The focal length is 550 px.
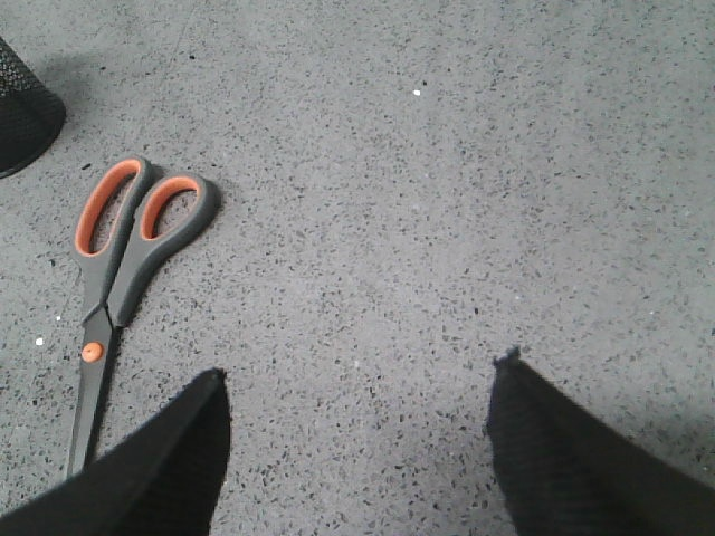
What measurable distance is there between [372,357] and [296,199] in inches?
4.13

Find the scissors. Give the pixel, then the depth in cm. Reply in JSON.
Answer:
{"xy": [117, 292], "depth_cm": 28.3}

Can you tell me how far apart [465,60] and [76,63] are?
28.7 centimetres

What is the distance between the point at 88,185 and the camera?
340 mm

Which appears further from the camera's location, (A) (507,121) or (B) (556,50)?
(B) (556,50)

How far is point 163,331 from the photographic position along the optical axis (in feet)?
0.906

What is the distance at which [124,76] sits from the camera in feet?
1.289

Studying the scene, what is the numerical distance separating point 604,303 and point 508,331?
0.043 metres

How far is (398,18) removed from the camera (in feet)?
1.222

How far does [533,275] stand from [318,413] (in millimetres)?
116

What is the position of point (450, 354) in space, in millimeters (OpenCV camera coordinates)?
(39, 43, 242)

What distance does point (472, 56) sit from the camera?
1.111ft

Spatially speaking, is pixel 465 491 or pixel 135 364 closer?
pixel 465 491

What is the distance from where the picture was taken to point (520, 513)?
0.330 feet

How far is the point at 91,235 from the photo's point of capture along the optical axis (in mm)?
314

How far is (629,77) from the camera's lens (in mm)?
305

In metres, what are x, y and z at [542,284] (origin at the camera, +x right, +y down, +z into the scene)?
(0.083, 0.013, 0.251)

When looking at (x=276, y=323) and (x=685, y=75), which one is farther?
(x=685, y=75)
